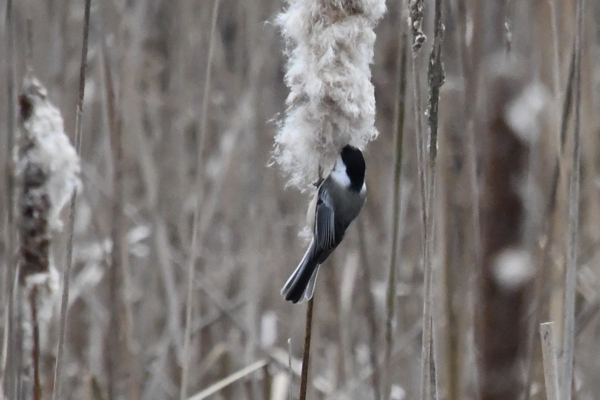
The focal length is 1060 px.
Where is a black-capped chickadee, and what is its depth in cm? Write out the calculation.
Position in the image: (329, 219)
Endpoints: (294, 303), (359, 150)
Size in the image = √((359 − 294)² + (303 − 150)²) = 166 px
True size ≈ 13.3 cm
Depth = focal length × true size ÷ size in the image = 1060 × 13.3 ÷ 166 = 84.9 cm
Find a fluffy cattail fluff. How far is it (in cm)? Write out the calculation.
Position in the image: (41, 175)
Endpoints: (37, 279), (41, 83)
Size in the image = √((41 − 37)² + (279 − 83)²) = 196 px
True size ≈ 13.3 cm
Depth = focal length × true size ÷ size in the image = 1060 × 13.3 ÷ 196 = 71.9 cm
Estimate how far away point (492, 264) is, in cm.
82.9
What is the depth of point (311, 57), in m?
0.702
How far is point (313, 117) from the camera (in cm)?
71.5
